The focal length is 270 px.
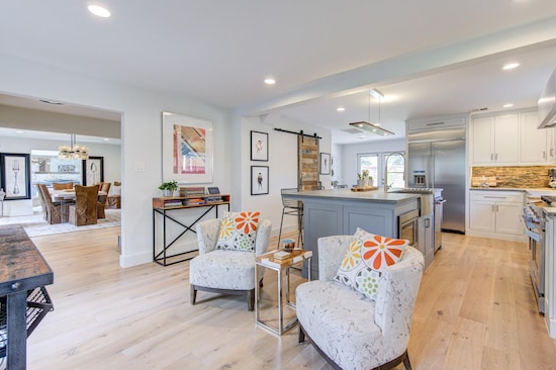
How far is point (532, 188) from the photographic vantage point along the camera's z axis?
472 centimetres

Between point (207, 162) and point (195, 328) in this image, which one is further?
point (207, 162)

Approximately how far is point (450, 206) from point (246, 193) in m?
3.95

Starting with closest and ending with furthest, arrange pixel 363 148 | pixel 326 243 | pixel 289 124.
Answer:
pixel 326 243
pixel 289 124
pixel 363 148

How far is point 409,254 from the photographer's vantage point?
5.59ft

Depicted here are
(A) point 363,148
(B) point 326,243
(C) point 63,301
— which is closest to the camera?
(B) point 326,243

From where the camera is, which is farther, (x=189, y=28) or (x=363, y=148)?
(x=363, y=148)

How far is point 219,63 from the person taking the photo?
9.46 feet

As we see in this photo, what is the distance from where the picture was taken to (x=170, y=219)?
13.5 ft

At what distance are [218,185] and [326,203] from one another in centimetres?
229

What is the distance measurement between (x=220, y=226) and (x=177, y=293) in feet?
2.59

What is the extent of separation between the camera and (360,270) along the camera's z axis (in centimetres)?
179

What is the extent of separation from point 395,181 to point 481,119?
4.48 metres

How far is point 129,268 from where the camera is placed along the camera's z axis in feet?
11.9

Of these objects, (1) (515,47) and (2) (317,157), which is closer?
(1) (515,47)

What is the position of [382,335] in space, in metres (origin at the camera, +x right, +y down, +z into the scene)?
(0.57, 0.81, 1.48)

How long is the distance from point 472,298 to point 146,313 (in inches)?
120

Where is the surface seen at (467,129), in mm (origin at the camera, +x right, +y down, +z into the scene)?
(3587, -1046, 4967)

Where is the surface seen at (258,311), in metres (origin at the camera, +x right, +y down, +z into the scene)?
(-0.16, 1.07, 2.36)

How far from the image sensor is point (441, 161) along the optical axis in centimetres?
527

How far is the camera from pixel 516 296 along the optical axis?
2638mm

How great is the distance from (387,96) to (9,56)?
14.8ft

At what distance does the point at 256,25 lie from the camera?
214 centimetres
